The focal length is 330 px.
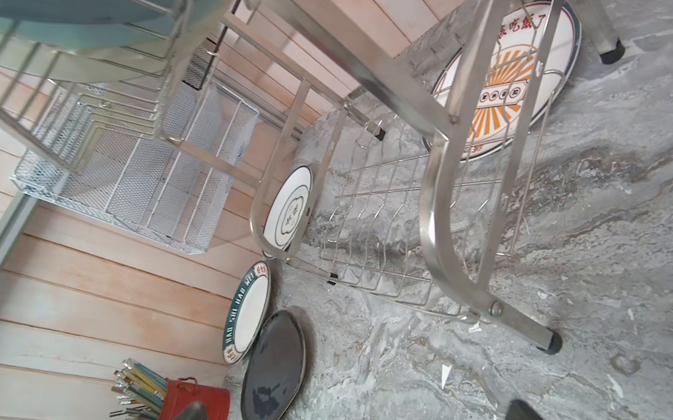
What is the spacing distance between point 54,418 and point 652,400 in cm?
85.4

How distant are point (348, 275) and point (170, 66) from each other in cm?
32.9

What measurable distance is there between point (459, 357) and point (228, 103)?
0.68m

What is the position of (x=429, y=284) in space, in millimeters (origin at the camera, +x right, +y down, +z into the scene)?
(97, 74, 339)

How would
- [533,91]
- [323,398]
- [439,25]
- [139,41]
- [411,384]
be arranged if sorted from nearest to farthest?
[139,41] < [533,91] < [411,384] < [323,398] < [439,25]

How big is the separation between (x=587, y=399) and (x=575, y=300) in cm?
5.9

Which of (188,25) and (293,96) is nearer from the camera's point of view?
(188,25)

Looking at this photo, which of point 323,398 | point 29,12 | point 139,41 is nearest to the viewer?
point 29,12

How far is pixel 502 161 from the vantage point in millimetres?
324

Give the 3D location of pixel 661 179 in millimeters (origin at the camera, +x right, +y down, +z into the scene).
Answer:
(215, -19, 210)

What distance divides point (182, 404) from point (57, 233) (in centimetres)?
38.6

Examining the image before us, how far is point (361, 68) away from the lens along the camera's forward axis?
14.5 cm

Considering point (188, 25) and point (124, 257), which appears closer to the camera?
point (188, 25)

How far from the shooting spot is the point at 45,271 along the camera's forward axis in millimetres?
641

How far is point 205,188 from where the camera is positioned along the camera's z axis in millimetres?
710

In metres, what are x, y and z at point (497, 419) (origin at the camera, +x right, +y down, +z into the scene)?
(0.118, 0.144, 0.230)

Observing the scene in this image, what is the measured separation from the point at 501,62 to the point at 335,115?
0.43 m

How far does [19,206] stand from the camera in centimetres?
61.4

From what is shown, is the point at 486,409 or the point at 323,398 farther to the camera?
the point at 323,398

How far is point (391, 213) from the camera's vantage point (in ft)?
1.45

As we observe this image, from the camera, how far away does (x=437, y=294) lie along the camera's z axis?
0.32 meters

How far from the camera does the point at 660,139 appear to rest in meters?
0.22

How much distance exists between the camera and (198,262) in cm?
78.5
